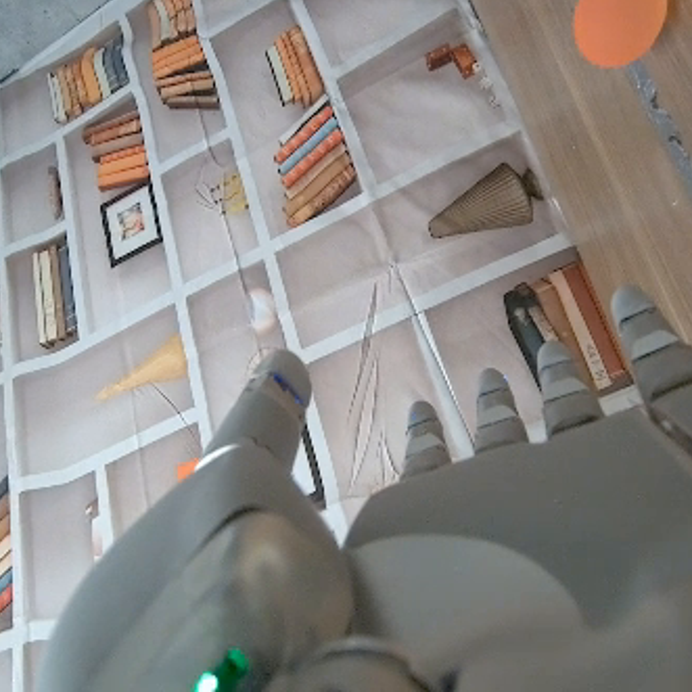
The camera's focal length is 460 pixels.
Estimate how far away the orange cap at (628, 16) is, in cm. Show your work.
Physical size: about 4.1 cm
Opposite edges: (580, 0), (662, 28)
Size in pixels = sqrt((662 - 580)^2 + (28 - 0)^2) = 87 px
Distance = focal length * physical size / size in pixels = 460 * 4.1 / 87 = 21.7 cm
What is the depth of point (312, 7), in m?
0.675
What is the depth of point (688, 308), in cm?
30.8
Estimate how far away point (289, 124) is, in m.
0.639
